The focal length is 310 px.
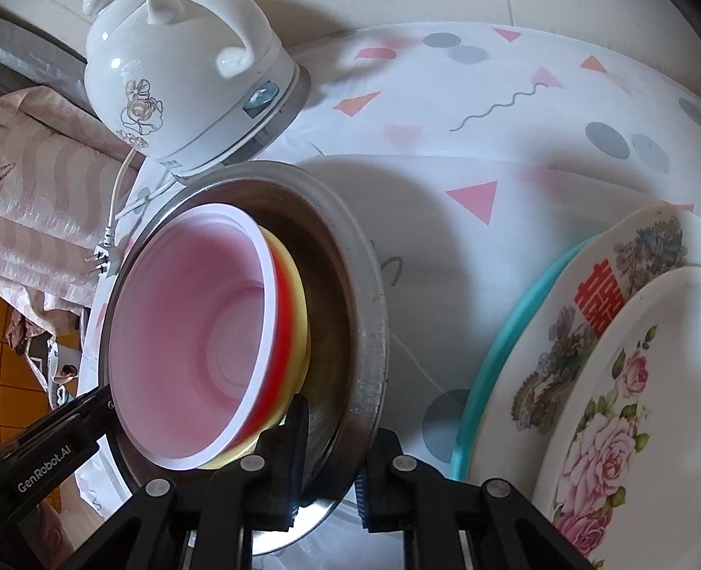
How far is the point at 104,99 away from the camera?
13.0 centimetres

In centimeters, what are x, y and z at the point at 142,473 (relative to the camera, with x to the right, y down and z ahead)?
(-10.5, 9.3, 10.9)

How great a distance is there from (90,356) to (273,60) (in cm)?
32.2

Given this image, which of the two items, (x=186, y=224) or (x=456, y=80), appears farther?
(x=456, y=80)

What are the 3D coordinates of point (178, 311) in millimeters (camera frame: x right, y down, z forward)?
(-93, 13, 150)

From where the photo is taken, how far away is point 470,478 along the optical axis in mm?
73

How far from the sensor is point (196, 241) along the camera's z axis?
0.445 feet

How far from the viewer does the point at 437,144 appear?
152 mm

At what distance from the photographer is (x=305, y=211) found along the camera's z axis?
0.113m

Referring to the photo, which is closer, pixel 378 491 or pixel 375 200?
pixel 378 491

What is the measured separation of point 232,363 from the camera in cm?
14.9

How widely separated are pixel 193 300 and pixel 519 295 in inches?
6.25

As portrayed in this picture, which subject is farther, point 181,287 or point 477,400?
point 181,287

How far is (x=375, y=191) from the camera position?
15.5 centimetres

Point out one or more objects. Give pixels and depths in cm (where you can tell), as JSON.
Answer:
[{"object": "white plate", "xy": [637, 423]}, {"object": "silver metal basin", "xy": [364, 322], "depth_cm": 9.1}]

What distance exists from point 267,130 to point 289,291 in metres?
0.156

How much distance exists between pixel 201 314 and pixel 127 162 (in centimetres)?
20.7

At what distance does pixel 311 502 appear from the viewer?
0.077m
